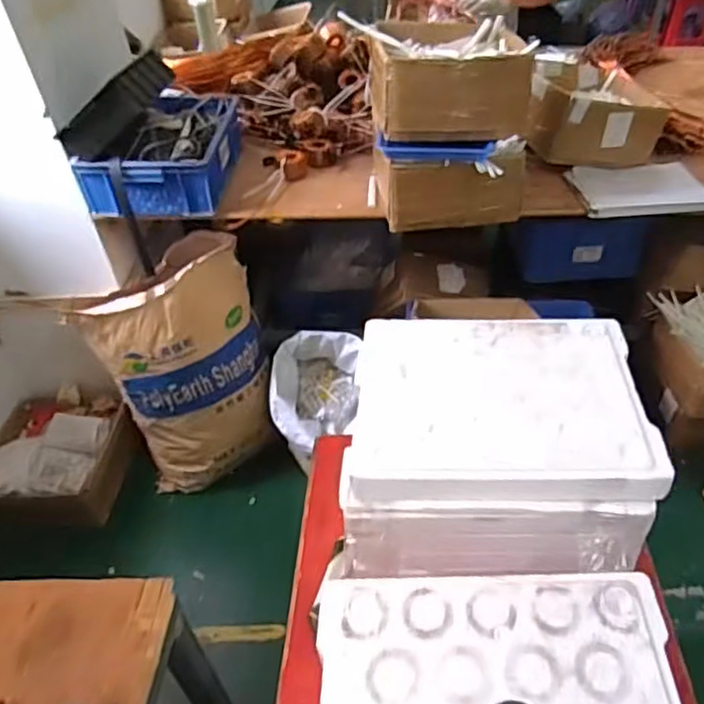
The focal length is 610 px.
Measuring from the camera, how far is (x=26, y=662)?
0.901 m

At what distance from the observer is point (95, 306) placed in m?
1.487

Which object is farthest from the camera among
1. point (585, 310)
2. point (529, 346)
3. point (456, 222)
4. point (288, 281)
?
point (288, 281)

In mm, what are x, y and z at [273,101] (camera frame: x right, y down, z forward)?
(-220, -717, 1715)

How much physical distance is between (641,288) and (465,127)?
95.9 centimetres

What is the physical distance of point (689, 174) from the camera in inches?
57.51

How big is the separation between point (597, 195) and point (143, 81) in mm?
1089

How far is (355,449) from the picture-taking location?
0.766m

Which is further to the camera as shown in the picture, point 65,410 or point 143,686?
point 65,410

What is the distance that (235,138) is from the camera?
1.640 m

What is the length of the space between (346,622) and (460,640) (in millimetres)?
125

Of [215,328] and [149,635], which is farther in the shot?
[215,328]

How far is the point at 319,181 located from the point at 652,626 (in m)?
1.225

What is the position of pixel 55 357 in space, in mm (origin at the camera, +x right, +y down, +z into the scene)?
(-877, 7, 1942)

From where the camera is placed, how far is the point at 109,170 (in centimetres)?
138.0

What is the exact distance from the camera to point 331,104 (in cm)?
161.4

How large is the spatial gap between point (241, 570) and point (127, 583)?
82.3 centimetres

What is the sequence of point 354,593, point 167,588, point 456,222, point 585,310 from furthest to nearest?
1. point 585,310
2. point 456,222
3. point 167,588
4. point 354,593

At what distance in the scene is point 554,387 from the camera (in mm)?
796

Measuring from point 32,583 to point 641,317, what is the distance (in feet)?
5.443

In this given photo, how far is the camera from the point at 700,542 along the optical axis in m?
1.579

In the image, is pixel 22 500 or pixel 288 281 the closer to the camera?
pixel 22 500

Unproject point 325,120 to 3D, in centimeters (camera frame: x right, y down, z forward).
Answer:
(-6.8, -61.7, 158.7)
